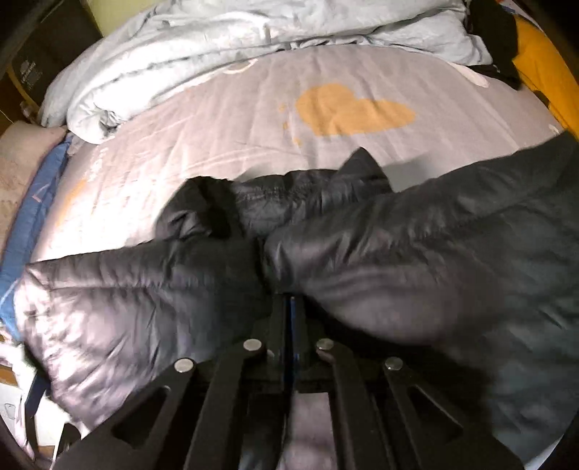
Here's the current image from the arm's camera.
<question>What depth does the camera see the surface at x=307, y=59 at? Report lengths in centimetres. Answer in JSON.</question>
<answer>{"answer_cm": 28.0}</answer>
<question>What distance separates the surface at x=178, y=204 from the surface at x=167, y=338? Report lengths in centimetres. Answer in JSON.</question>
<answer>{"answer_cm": 9.9}</answer>
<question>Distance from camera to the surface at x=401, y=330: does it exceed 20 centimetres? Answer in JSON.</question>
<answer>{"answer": false}</answer>
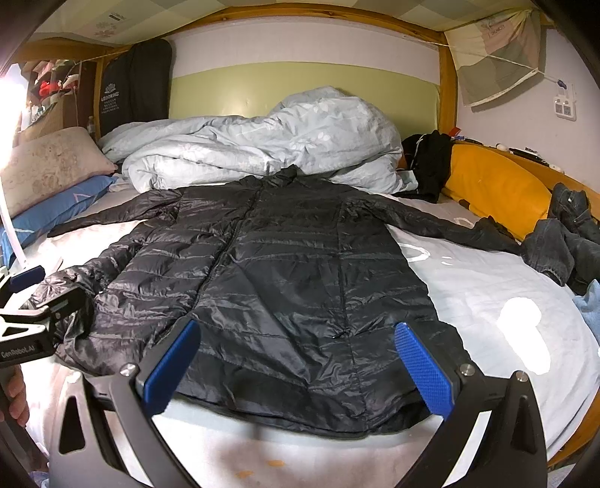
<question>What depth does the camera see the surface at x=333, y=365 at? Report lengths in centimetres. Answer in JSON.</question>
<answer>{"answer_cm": 17.9}</answer>
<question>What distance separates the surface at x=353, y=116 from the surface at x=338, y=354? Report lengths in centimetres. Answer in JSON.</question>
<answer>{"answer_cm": 70.9}</answer>
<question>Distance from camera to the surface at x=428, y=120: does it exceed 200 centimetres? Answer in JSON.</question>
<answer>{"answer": false}</answer>
